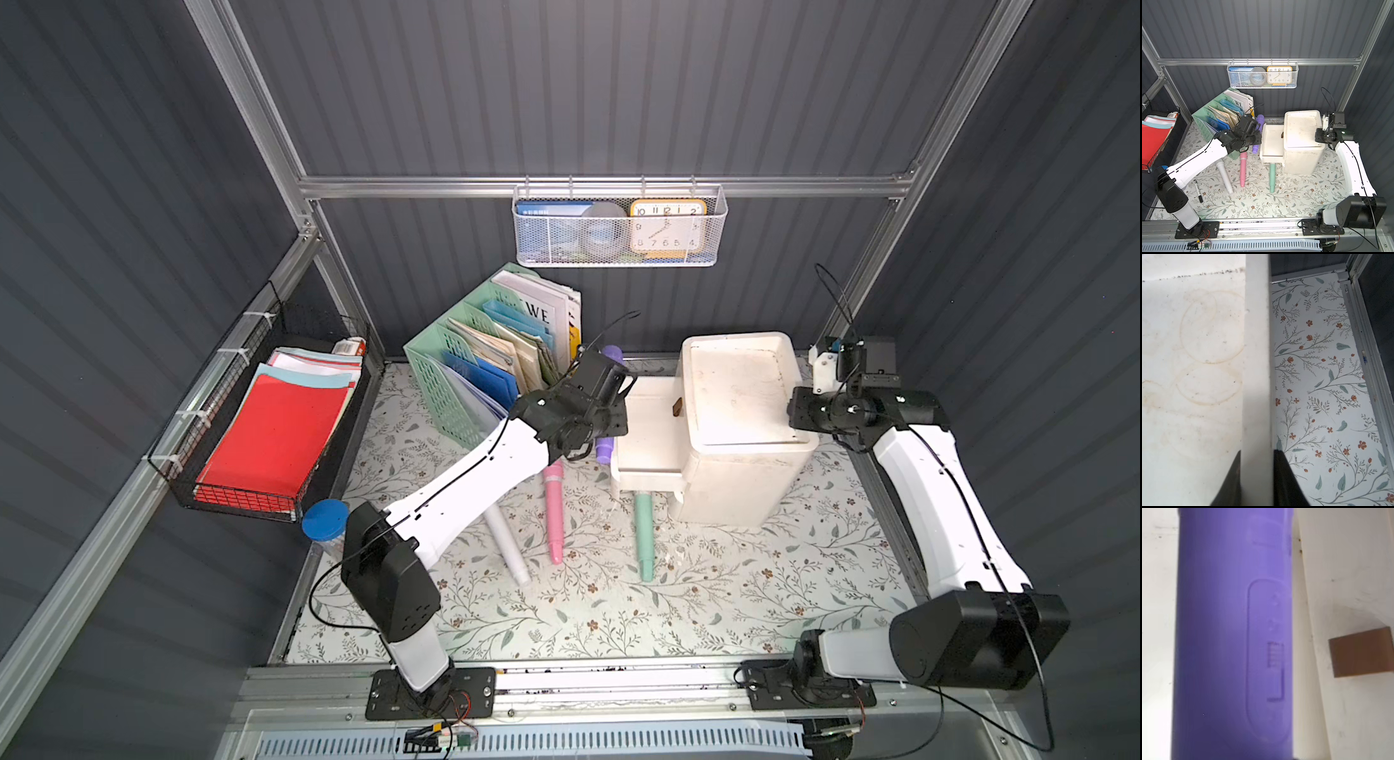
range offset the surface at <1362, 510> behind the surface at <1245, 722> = 0.10 meters
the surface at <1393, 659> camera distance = 0.16 meters
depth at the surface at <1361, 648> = 0.17 meters
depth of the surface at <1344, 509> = 0.18 meters
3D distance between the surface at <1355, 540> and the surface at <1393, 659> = 0.06 meters
